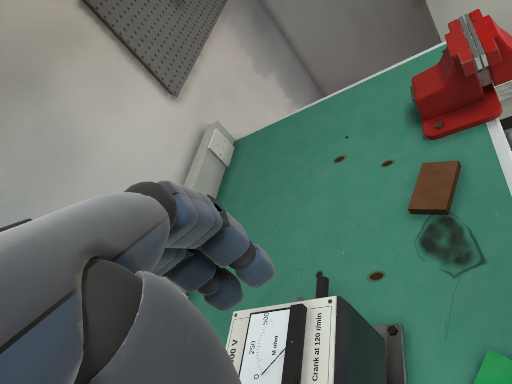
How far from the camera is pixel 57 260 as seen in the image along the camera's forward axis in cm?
6.3

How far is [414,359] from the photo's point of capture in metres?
0.50

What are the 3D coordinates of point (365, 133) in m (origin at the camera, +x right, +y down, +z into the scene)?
(0.242, -0.129, 0.847)

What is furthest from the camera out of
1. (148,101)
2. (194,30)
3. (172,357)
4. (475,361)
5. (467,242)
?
(194,30)

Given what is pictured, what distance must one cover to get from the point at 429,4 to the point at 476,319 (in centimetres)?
111.4

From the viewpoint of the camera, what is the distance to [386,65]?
2002 mm

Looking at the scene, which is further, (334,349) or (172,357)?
(334,349)

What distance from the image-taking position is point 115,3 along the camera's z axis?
101.1 cm

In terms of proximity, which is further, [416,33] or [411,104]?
[416,33]

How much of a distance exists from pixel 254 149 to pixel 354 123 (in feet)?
1.03

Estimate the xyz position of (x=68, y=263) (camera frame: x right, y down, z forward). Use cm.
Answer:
(-3.2, 1.2, 6.5)

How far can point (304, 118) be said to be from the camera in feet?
3.42

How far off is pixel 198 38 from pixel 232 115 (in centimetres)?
27.7

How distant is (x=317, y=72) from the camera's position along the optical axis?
82.65 inches

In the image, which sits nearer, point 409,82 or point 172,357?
point 172,357

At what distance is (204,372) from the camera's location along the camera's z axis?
0.07 metres

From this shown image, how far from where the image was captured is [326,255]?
0.70 meters

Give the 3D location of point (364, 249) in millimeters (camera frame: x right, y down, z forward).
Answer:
(185, 98, 654)

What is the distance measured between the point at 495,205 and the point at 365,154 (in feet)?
0.94

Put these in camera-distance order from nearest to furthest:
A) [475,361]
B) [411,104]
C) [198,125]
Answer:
[475,361], [411,104], [198,125]

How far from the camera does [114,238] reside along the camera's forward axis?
8.0 cm

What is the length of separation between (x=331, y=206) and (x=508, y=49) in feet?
1.29

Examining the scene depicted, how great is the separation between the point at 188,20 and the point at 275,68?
0.60 m
